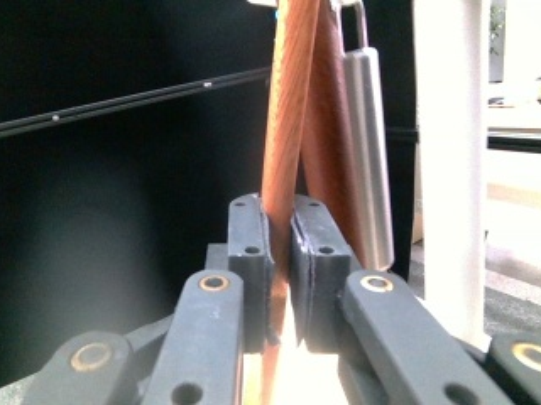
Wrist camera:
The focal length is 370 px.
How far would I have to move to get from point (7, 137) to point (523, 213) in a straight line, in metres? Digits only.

1.8

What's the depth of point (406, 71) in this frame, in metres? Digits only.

1.3

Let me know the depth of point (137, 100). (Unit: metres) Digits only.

1.2

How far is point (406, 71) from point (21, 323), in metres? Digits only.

1.6

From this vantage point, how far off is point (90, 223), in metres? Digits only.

1.2

